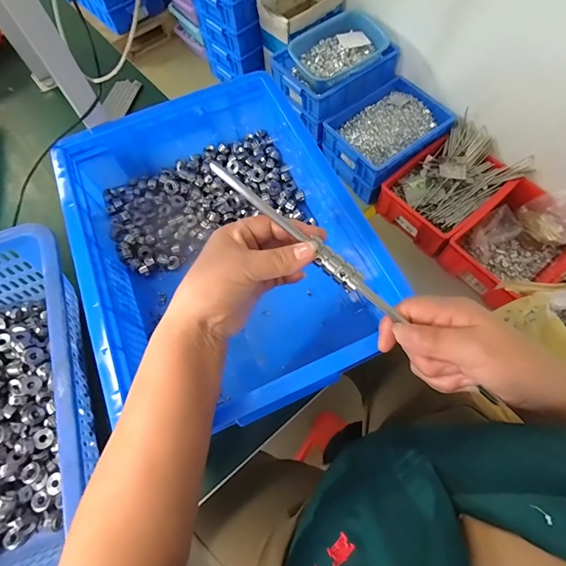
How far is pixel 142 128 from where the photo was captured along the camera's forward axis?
48.3cm

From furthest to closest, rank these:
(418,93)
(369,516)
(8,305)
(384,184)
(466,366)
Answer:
(418,93)
(384,184)
(8,305)
(466,366)
(369,516)

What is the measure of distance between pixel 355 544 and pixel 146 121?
52.3 centimetres

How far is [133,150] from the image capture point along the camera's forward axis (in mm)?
496

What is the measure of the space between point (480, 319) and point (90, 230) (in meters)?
0.417

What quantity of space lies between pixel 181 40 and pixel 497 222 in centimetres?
182.0

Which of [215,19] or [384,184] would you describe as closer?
[384,184]

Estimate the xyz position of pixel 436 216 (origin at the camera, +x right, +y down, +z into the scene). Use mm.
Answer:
(551, -238, 1248)

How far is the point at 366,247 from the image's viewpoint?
36.5 centimetres

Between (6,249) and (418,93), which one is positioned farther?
(418,93)

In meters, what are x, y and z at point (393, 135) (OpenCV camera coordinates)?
(0.430, -0.574, 1.350)

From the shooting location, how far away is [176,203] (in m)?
0.495

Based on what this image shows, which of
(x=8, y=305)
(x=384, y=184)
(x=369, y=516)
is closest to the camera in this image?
(x=369, y=516)

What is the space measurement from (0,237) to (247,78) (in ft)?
1.195

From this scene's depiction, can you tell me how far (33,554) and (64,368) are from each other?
0.609ft

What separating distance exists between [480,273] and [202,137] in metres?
1.001

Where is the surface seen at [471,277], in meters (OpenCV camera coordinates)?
(0.644, -0.020, 1.189)

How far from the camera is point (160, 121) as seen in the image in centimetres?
48.9

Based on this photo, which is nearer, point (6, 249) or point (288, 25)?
point (6, 249)

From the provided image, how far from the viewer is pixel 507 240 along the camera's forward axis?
4.301 ft

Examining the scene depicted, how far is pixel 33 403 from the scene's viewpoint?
1.280ft

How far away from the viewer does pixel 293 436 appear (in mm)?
1066

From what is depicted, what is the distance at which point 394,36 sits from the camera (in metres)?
1.429
